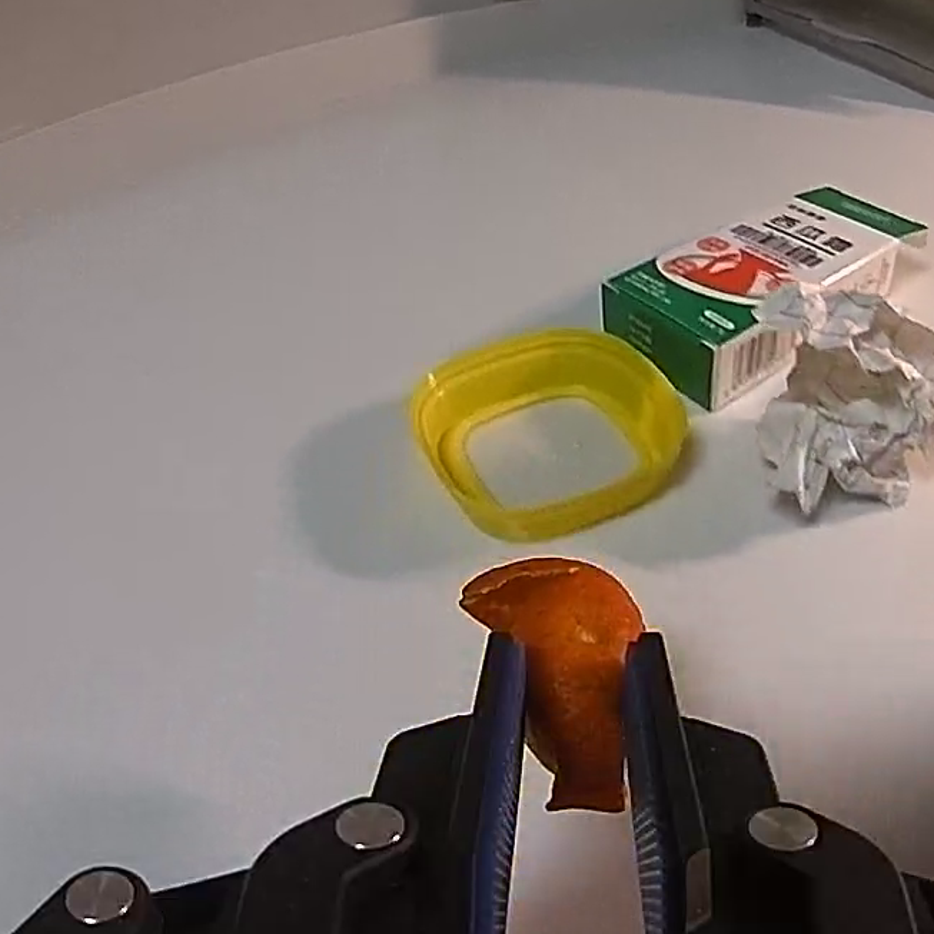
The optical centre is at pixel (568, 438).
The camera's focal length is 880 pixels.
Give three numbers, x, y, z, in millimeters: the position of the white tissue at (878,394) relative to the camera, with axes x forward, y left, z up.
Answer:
222, -80, 12
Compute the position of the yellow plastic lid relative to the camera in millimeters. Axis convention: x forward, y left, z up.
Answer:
271, 19, 19
